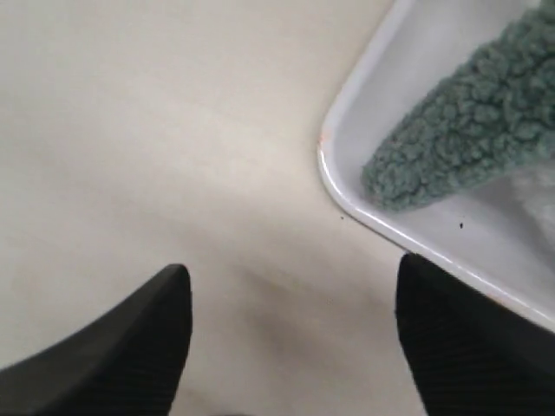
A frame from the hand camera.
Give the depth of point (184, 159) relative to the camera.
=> 0.189 metres.
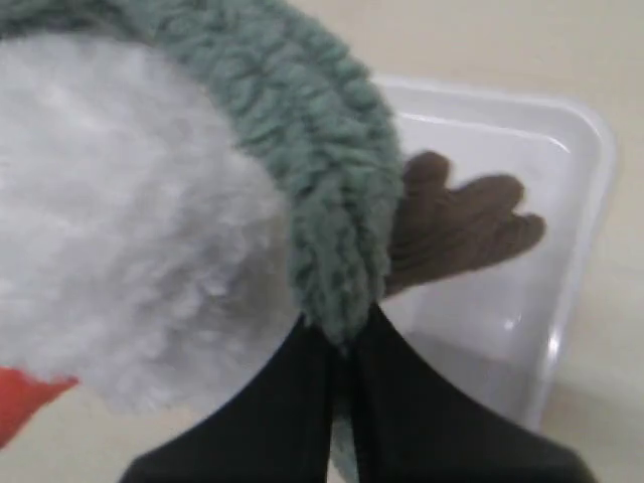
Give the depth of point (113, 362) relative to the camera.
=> 0.122 metres.
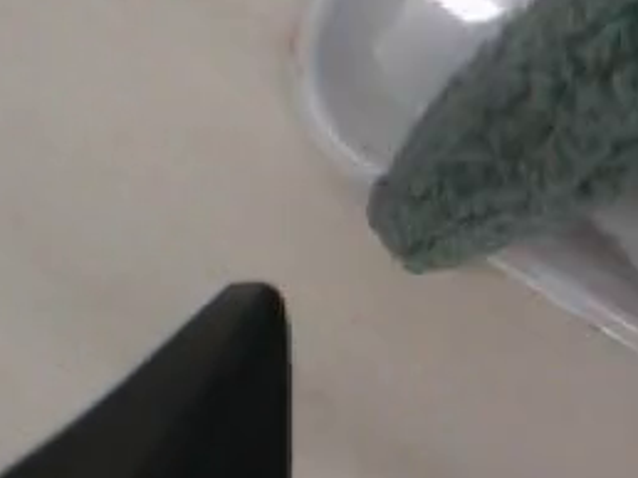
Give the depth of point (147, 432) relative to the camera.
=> 0.091 metres.
